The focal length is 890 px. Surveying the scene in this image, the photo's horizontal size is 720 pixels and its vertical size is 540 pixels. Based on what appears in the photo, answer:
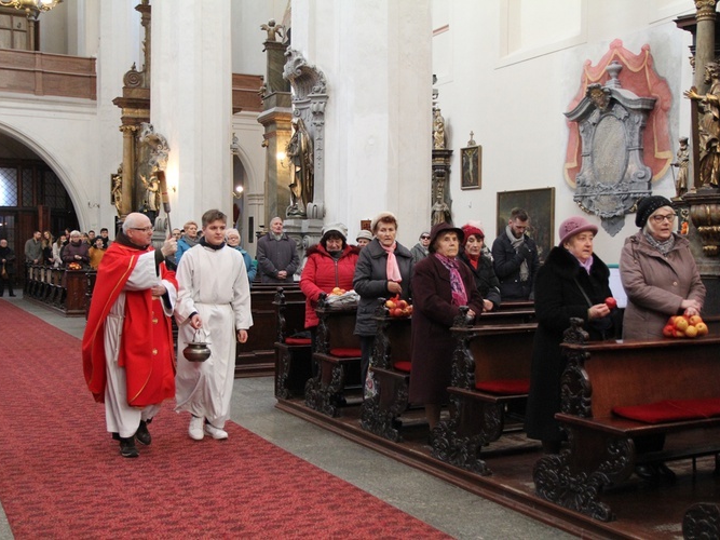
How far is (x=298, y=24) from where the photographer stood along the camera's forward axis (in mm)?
10249

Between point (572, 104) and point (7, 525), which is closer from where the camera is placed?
point (7, 525)

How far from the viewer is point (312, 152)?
9.90m

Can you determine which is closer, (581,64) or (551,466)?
(551,466)

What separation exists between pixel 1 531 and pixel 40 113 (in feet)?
69.6

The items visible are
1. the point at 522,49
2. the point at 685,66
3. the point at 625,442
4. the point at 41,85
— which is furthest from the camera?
the point at 41,85

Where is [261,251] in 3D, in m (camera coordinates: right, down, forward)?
(-1.18, -0.23, 10.64)

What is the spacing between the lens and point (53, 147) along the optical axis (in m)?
23.8

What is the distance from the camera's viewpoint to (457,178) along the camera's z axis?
61.8 ft

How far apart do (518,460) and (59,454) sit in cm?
308

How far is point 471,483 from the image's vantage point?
5268 mm

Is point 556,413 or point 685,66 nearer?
point 556,413

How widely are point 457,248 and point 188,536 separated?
102 inches

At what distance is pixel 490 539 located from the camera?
4310 mm

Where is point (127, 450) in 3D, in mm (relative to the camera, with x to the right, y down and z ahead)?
(-1566, 1220, 5987)

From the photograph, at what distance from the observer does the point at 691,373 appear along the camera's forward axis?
493 centimetres

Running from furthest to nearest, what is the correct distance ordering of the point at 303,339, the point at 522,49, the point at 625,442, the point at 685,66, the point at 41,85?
1. the point at 41,85
2. the point at 522,49
3. the point at 685,66
4. the point at 303,339
5. the point at 625,442

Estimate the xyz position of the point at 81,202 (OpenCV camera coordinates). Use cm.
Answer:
(-756, -183, 2407)

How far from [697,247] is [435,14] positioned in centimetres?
1177

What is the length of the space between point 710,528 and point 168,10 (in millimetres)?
12732

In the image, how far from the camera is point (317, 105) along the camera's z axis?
9604 millimetres

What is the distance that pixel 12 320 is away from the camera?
16.3m

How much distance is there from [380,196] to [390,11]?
188 centimetres
